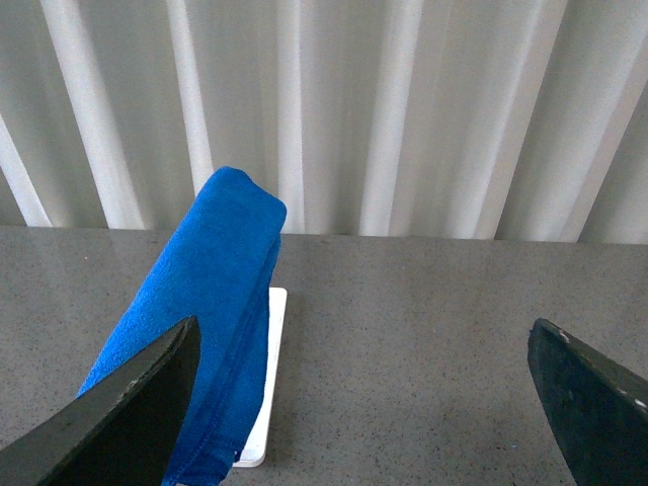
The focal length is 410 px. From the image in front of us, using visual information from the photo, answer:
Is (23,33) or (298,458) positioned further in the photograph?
(23,33)

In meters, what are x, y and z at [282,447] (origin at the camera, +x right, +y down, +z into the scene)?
(-0.038, 0.183, 0.371)

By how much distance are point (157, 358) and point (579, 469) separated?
0.090m

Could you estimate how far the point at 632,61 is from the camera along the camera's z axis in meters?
0.538

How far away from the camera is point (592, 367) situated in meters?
0.080

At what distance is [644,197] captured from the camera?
2.238ft

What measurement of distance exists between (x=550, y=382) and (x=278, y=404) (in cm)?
35.7

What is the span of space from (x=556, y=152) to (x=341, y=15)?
0.395 m

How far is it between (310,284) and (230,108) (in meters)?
0.286

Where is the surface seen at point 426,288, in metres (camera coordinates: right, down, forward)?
(0.149, 0.057, 0.586)

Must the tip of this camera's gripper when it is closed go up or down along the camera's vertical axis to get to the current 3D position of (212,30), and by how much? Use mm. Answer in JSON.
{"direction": "up", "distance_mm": 311}

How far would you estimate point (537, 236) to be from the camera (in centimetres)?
72.0

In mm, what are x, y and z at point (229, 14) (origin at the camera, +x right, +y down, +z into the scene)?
(-126, -312, 534)

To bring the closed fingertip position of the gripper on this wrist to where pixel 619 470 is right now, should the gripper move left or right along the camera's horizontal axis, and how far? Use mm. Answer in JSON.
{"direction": "right", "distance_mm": 45}

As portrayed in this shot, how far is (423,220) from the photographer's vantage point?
71.7 cm

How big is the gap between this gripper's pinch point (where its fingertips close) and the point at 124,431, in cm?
5.5

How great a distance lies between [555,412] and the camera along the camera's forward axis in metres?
0.090

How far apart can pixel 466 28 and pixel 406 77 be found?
0.331ft

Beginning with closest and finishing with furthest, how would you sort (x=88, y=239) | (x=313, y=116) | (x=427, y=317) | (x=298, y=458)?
(x=298, y=458) < (x=427, y=317) < (x=313, y=116) < (x=88, y=239)

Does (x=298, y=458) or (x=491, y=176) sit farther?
(x=491, y=176)

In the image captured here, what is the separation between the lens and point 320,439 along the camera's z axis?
1.240 feet

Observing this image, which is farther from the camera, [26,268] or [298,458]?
[26,268]

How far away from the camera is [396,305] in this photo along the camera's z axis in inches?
21.63

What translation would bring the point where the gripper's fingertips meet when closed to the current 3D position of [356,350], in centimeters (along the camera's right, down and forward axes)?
(3.0, 9.8, 37.4)

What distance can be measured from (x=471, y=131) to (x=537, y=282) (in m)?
0.253

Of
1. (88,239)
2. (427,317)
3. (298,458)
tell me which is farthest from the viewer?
(88,239)

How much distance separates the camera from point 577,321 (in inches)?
21.07
